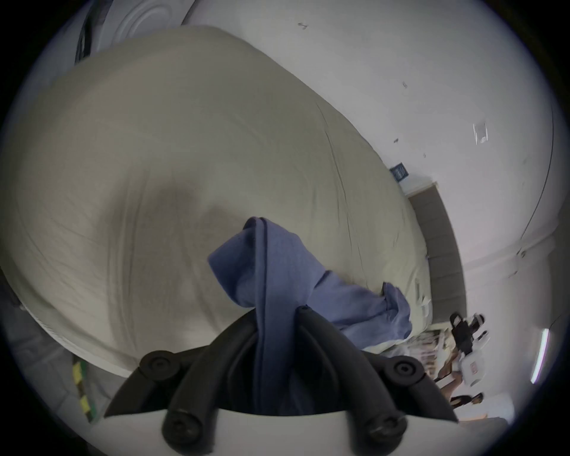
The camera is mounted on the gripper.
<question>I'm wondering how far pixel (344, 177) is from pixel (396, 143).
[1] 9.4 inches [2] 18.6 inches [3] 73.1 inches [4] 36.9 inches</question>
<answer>4</answer>
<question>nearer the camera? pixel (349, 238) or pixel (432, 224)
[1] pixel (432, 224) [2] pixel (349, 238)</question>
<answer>2</answer>
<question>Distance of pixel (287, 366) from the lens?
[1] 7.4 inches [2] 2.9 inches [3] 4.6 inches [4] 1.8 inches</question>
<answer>2</answer>
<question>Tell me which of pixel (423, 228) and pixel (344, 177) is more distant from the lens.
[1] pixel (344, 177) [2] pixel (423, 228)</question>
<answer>2</answer>
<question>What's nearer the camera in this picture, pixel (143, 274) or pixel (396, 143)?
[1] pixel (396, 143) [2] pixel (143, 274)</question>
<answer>2</answer>
